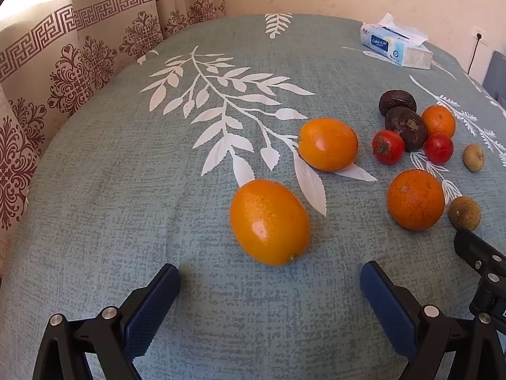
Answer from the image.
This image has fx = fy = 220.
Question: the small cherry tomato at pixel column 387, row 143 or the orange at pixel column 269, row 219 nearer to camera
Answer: The orange is nearer.

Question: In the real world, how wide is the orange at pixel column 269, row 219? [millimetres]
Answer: 35 mm or so.

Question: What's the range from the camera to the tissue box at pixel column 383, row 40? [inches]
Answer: Its depth is about 11.1 in.

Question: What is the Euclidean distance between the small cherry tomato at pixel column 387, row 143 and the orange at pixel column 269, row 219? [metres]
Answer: Just about 0.110 m.

